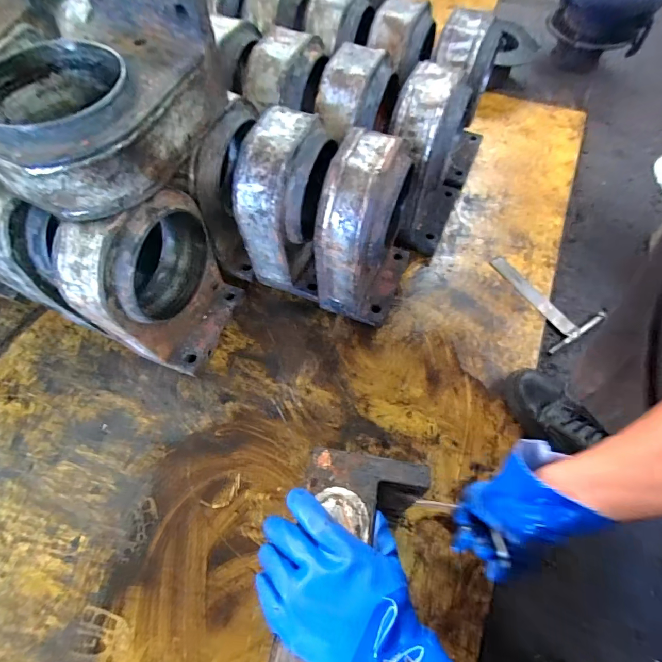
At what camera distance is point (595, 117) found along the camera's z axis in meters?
1.21

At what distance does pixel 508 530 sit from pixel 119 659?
549 mm

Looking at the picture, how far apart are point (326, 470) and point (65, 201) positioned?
444 mm

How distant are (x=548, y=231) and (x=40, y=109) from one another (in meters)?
1.01

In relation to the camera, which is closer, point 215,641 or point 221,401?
point 215,641

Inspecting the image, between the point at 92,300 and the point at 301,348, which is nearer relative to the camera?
the point at 92,300

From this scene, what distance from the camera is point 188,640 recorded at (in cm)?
52.2

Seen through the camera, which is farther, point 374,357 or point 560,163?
point 560,163

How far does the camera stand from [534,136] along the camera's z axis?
1138 mm

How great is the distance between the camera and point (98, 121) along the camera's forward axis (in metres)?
0.42

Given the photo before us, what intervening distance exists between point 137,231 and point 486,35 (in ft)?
2.44

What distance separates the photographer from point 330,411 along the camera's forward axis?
2.226ft

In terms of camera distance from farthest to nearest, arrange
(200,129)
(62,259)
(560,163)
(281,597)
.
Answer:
1. (560,163)
2. (200,129)
3. (62,259)
4. (281,597)

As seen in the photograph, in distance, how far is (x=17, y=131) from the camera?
0.41 meters

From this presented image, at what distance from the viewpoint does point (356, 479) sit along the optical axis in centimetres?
43.3

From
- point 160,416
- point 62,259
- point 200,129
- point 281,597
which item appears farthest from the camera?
point 160,416

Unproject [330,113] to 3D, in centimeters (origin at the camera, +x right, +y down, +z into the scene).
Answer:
(-0.1, -39.0, 69.2)

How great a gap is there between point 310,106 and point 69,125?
0.54 meters

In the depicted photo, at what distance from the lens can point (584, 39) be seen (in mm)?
1231

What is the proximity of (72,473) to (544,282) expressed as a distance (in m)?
0.99

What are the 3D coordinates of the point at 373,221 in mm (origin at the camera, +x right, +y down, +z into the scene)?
(61, -159, 557)

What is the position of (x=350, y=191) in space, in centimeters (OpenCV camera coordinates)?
(2.8, -19.8, 54.3)

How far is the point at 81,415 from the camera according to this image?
676mm
